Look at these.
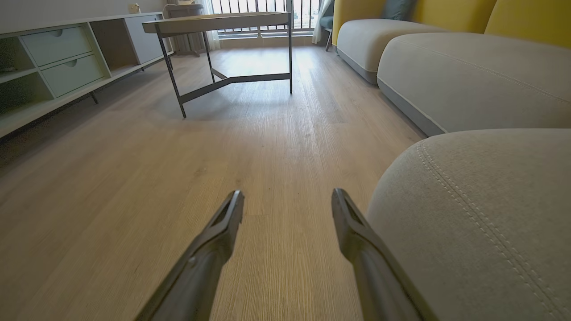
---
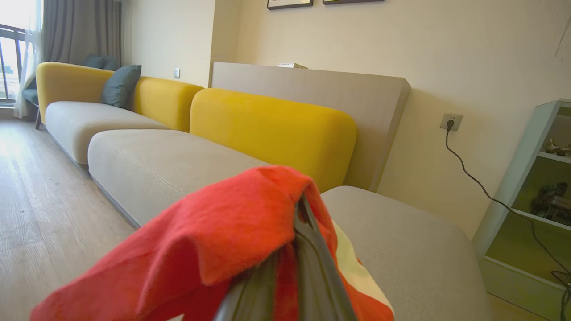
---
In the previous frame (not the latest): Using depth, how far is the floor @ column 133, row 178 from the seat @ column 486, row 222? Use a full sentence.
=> Measured in 3D, the distance from the floor @ column 133, row 178 to the seat @ column 486, row 222 is 96.2 centimetres.
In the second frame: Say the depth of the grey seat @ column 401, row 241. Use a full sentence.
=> From where the picture was taken, the grey seat @ column 401, row 241 is about 53.9 centimetres away.
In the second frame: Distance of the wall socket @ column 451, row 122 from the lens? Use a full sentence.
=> The photo places the wall socket @ column 451, row 122 at a depth of 104.8 centimetres.
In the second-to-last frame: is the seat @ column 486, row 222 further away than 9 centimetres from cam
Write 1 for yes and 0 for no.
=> 1
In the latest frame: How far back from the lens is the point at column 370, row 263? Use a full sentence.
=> The estimated depth of the point at column 370, row 263 from the camera is 43.2 centimetres.
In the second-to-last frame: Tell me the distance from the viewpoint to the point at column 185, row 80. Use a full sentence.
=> The point at column 185, row 80 lies at roughly 179.6 centimetres from the camera.
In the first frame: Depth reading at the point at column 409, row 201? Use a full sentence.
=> Along the camera's viewing axis, the point at column 409, row 201 is 26.2 centimetres out.
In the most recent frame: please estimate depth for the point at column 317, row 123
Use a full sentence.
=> In camera coordinates, the point at column 317, row 123 has a depth of 90.7 centimetres.
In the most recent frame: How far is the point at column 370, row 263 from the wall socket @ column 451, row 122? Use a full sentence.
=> As the crow flies, the point at column 370, row 263 to the wall socket @ column 451, row 122 is 96.6 centimetres.
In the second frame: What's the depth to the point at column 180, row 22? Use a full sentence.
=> The point at column 180, row 22 lies at roughly 185.3 centimetres from the camera.
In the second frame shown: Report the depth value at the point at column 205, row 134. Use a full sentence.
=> Relative to the camera, the point at column 205, row 134 sits at a depth of 132.3 centimetres.
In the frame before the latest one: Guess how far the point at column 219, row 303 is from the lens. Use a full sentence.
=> The distance between the camera and the point at column 219, row 303 comes out to 44.4 centimetres.
